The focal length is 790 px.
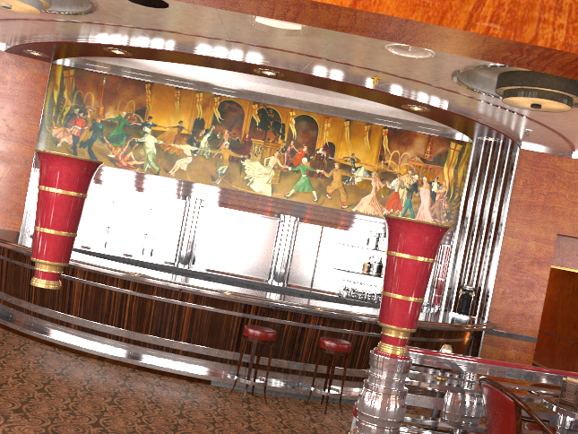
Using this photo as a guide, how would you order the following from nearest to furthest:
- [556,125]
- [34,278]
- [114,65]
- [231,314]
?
[34,278]
[231,314]
[556,125]
[114,65]

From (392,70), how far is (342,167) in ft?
11.9

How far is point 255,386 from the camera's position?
340 inches

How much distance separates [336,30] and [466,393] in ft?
10.5

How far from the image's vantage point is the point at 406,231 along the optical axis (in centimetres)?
438

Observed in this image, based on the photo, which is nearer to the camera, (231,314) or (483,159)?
(231,314)

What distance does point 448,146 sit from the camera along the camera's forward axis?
465 inches

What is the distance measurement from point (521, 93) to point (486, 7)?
5695 mm

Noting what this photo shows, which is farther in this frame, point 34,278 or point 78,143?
point 78,143

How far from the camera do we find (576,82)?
7.45m

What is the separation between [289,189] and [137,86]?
8.79 feet

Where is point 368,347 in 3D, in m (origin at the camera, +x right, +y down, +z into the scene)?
(0.92, 1.51, 9.22)

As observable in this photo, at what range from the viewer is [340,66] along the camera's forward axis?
27.7 feet

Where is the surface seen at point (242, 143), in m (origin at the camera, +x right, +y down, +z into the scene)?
(-0.69, -1.07, 11.63)

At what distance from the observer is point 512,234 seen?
38.0 ft

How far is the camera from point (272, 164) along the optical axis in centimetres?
1167

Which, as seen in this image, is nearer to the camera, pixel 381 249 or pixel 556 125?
pixel 556 125

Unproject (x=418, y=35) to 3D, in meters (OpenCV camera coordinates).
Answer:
(0.36, -0.50, 2.24)

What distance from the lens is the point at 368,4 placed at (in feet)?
6.85

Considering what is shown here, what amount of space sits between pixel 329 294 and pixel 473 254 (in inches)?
85.2

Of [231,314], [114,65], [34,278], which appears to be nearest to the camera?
[34,278]

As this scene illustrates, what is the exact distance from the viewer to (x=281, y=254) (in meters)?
11.7

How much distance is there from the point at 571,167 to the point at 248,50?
5587 mm
